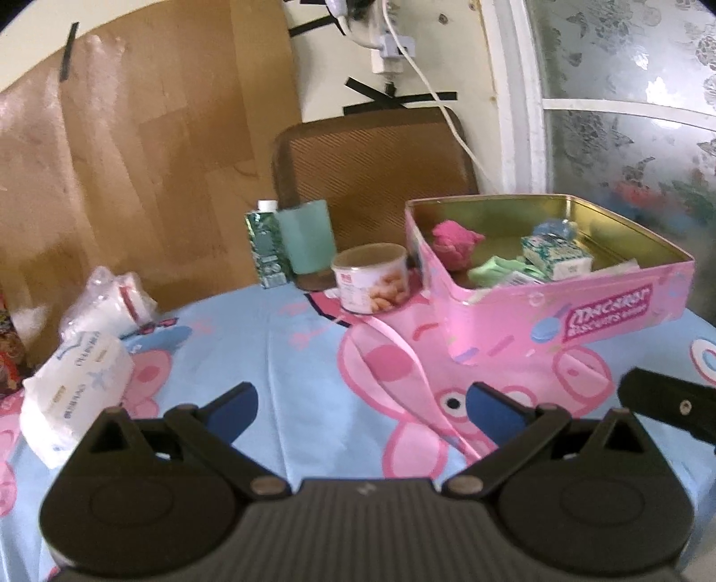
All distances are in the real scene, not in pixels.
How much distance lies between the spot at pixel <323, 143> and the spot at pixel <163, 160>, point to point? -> 26.1 cm
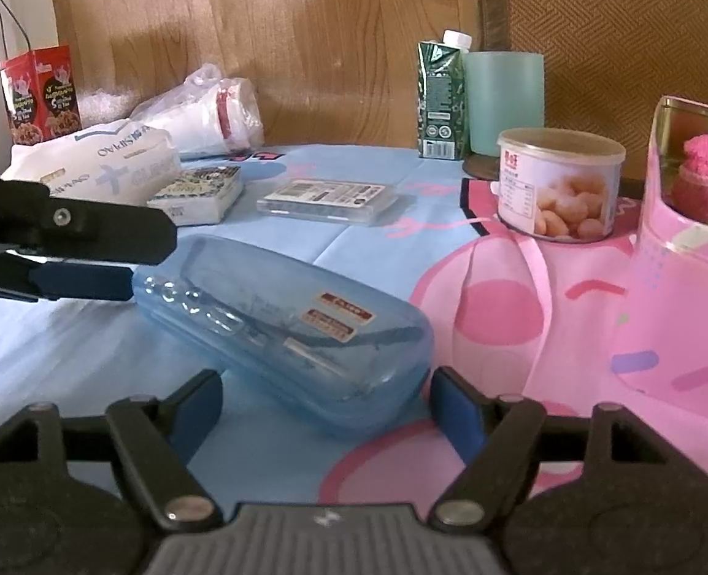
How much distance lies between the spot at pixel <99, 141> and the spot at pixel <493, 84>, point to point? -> 34.3 cm
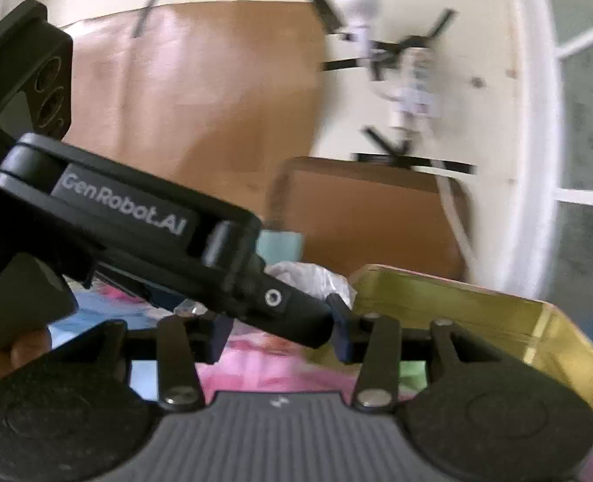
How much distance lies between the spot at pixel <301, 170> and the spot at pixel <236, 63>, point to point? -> 23.1 cm
